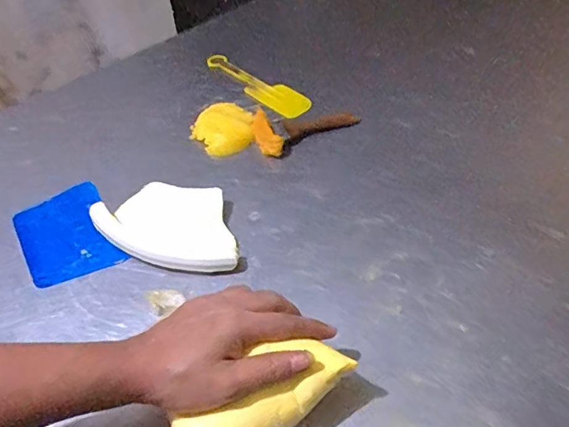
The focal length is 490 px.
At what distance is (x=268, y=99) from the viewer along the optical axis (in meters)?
0.649

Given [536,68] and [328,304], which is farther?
[536,68]

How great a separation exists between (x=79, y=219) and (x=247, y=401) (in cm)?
28.8

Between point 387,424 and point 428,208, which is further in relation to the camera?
point 428,208

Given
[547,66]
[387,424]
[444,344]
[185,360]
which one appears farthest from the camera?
[547,66]

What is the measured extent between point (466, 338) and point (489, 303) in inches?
1.77

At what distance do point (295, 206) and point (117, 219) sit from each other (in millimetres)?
188

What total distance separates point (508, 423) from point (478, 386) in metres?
0.032

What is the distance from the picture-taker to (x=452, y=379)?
15.38 inches

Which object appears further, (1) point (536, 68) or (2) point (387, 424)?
(1) point (536, 68)

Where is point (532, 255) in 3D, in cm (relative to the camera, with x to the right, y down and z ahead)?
(23.8, 4.1, 47.4)

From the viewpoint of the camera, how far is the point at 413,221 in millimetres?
514

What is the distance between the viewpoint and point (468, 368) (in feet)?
1.302

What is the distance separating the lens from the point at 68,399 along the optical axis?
29.8 cm

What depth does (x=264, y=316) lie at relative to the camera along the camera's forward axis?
35.8 cm

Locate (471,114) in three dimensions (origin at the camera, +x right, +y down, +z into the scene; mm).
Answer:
(233, -123, 612)

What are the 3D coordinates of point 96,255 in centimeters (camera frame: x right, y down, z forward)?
(-19.1, 4.2, 50.0)

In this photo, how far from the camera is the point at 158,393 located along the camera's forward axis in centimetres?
31.4

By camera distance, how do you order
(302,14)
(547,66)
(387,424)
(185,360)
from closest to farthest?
(185,360)
(387,424)
(547,66)
(302,14)

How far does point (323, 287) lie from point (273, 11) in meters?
0.511

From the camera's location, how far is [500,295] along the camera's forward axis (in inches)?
17.55

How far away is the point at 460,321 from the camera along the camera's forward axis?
43.0 centimetres

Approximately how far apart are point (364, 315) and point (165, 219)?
0.226 metres
